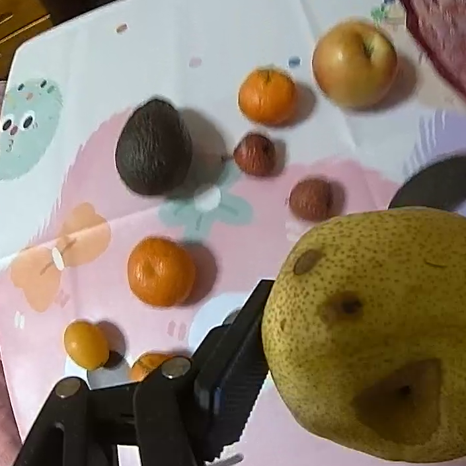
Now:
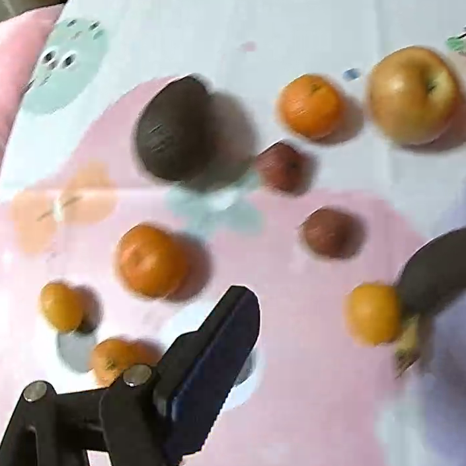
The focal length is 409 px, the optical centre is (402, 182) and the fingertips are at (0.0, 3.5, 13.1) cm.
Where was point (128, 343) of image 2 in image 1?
[160, 353]
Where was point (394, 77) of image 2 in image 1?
[333, 50]
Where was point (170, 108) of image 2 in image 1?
[143, 129]
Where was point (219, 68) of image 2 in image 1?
[174, 87]
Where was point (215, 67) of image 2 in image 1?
[170, 86]
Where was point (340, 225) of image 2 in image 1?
[321, 191]
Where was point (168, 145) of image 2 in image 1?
[151, 161]
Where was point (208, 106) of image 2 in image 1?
[177, 119]
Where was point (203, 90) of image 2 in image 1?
[168, 107]
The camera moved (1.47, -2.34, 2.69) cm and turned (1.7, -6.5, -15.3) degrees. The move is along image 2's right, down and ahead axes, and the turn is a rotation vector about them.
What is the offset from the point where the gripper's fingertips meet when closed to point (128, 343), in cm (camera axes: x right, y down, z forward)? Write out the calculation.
Same point in image 1: (160, 353)
Lens distortion: too large to triangulate
Depth: about 18.8 cm
Right of the camera: about -16.2 cm
Down from the camera: about 9.6 cm
From the fingertips = (right, down, depth) - fingertips = (-16.2, 9.6, 18.8) - (0.0, 3.5, 13.1) = (-16.2, 6.1, 5.7) cm
Between the fingers? no
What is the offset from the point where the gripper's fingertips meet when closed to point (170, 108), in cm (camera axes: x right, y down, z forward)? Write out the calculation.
Same point in image 1: (143, 129)
Lens distortion: too large to triangulate
Depth: about 21.6 cm
Right of the camera: about -14.1 cm
Down from the camera: about -4.5 cm
From the fingertips = (right, down, depth) - fingertips = (-14.1, -4.5, 21.6) - (0.0, 3.5, 13.1) = (-14.1, -8.0, 8.5) cm
Between the fingers? no
